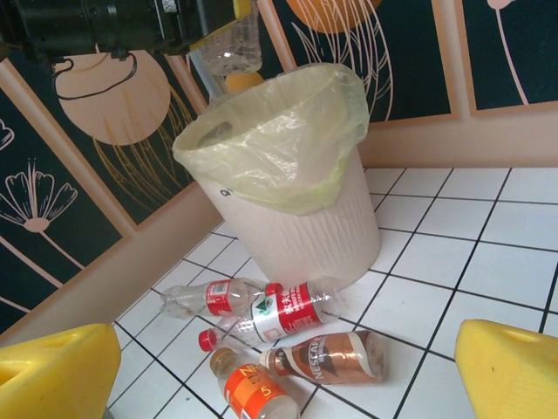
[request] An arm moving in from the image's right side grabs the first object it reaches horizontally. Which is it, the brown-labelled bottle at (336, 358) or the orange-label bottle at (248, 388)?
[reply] the brown-labelled bottle
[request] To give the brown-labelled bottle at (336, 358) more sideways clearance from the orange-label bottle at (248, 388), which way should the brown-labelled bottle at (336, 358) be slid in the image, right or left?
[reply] right
